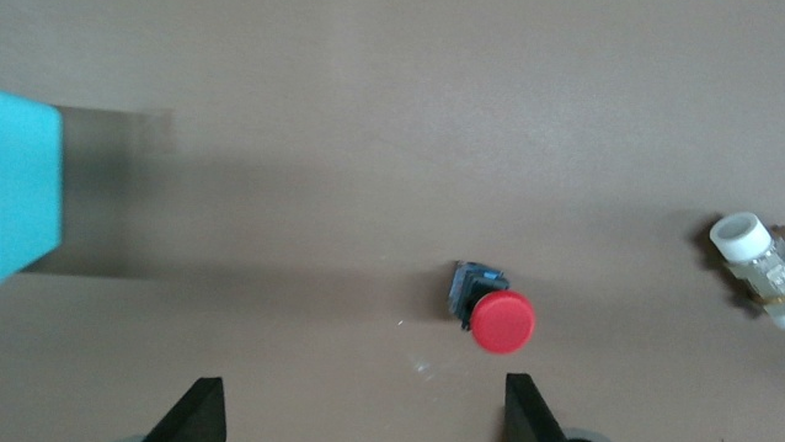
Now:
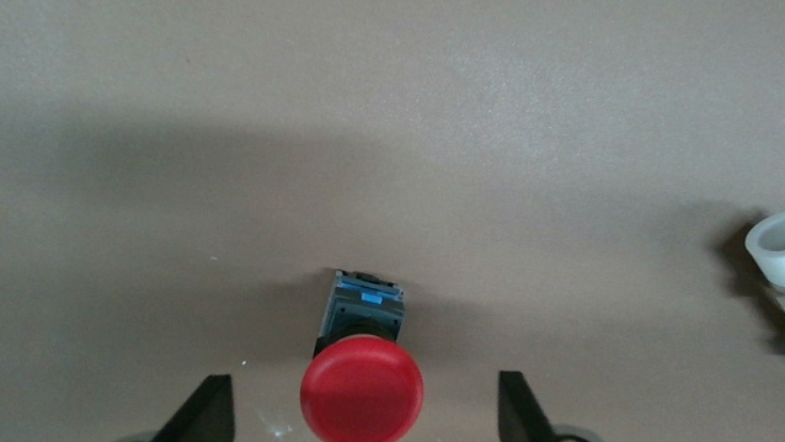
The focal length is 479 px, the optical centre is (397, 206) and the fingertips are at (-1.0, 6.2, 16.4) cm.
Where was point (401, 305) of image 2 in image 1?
[505, 280]
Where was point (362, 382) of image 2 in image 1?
[506, 314]
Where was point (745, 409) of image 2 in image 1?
[717, 345]
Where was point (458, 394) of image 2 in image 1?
[535, 340]
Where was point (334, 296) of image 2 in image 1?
[467, 275]
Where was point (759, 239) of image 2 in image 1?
[718, 232]
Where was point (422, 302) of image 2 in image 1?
[513, 279]
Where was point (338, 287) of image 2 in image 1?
[468, 270]
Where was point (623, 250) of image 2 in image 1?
[632, 242]
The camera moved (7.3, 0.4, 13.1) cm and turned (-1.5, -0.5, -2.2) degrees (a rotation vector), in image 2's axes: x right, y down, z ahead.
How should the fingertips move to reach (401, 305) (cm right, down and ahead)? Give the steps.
Same point in image 1: (505, 280)
Lens distortion: small
With the camera's turn undone = (505, 280) rotated by (1.5, 0.5, 2.2) degrees = (506, 272)
Shift in x = 506 − 401 = 105 px
Pixels from centre = 506 − 397 = 109 px
Depth = (focal length × move right − pixels from centre × move ahead) / shift = (479 × 7.3 − 109 × 13.1) / 105 = (3496.7 − 1427.9) / 105 = 2068.8 / 105 = 19.7 cm
Right of the camera = (x − centre x) × depth / focal length = (401 − 397) × 19.7 / 479 = 0.2 cm
Down from the camera = (y − centre y) × depth / focal length = (305 − 206) × 19.7 / 479 = 4.1 cm
From the fingertips = (right, down, depth) − fingertips = (0.2, 4.1, 19.7) − (-1.0, 6.2, 16.4) = (1.2, -2.1, 3.3) cm
Between the fingers? no
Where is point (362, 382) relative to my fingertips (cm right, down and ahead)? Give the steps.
Same point in image 1: (506, 314)
Lens distortion: small
With the camera's turn undone = (506, 314) rotated by (1.5, 0.5, 2.2) degrees = (506, 305)
Shift in x = 506 − 362 = 144 px
Pixels from centre = 506 − 397 = 109 px
Depth = (focal length × move right − pixels from centre × move ahead) / shift = (479 × 7.3 − 109 × 13.1) / 144 = (3496.7 − 1427.9) / 144 = 2068.8 / 144 = 14.4 cm
Right of the camera = (x − centre x) × depth / focal length = (362 − 397) × 14.4 / 479 = -1.1 cm
Down from the camera = (y − centre y) × depth / focal length = (382 − 206) × 14.4 / 479 = 5.3 cm
From the fingertips = (right, down, depth) − fingertips = (-1.1, 5.3, 14.4) − (-1.0, 6.2, 16.4) = (-0.1, -0.9, -2.0) cm
Between the fingers? maybe
